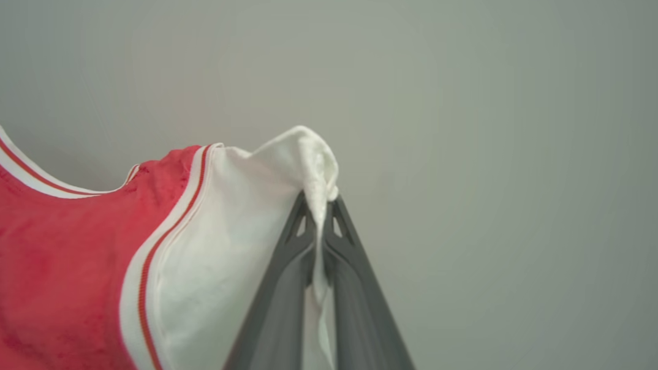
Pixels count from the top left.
What distance separates the point at [479, 52] from the camera in cm? Format: JSON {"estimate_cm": 24.2}
How far away does the point at [146, 113] sit from the point where this was shot in cm? Format: JSON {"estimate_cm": 27.5}
Where along the depth axis is the point at [133, 116], counting from the camera in cm? Format: JSON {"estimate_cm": 27.8}
Which object lies further away from the lens, the point at [354, 50] or the point at [544, 313]? Format: JSON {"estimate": "point at [544, 313]"}
How far is the point at [123, 47] from where the picture was taken in cm? Format: JSON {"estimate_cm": 25.2}
Given 40 cm, is the point at [549, 245] nearer the camera than that? Format: JSON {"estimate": true}
Estimate the real-world distance between the point at [123, 47] and the point at [549, 245]. Report lengths in cm. Format: JSON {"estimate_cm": 42.5}
